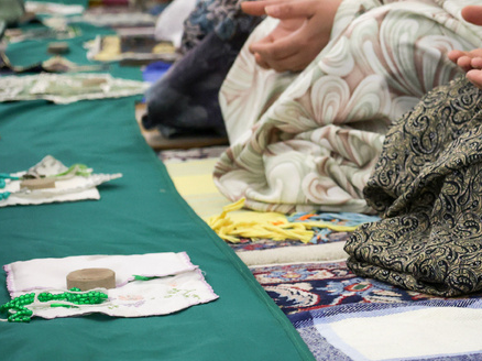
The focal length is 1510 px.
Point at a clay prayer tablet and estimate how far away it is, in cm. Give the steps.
Position in the image: (91, 279)
Edge pixels: (67, 280), (113, 277)
Size in the image = sqrt((113 - 67)^2 + (280 - 277)^2) = 46 px
True size: about 4.7 cm
Depth = focal length * true size / size in the image = 1510 * 4.7 / 46 = 154.3 cm
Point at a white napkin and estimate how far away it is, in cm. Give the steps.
Position in the image: (128, 291)
Edge pixels: (7, 282), (211, 288)
Size in the image = sqrt((211 - 7)^2 + (288 - 282)^2) = 204 px
True size: about 21.2 cm
Depth = focal length * true size / size in the image = 1510 * 21.2 / 204 = 156.9 cm
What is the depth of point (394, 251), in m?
1.626
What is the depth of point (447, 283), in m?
1.552
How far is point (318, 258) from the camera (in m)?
1.721
